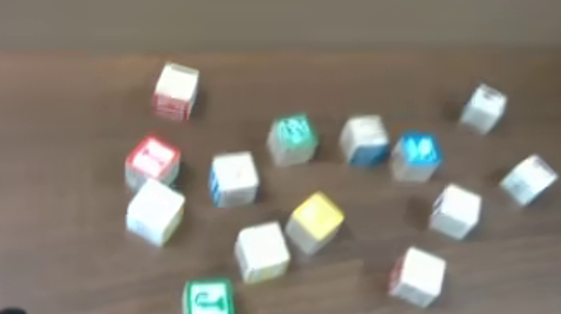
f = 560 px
Operator: Jaw opening for the pale cube at (x=261, y=241) (centimetres)? Tell me briefly.
Robot: That'd be about 3.7 cm.
Operator: Does the yellow cube at (x=314, y=223) have a width larger than 9.5 cm? Answer yes or no.
Robot: no
Operator: So how far away from us is the pale cube at (x=261, y=241) in this picture (centimetres)? Tell me briefly.
Robot: The pale cube at (x=261, y=241) sits about 40.1 cm away.
Operator: Estimate the distance between the camera and the yellow cube at (x=314, y=223). Report lengths in centimetres. Tell me briefly.
Robot: That's 41.9 cm.
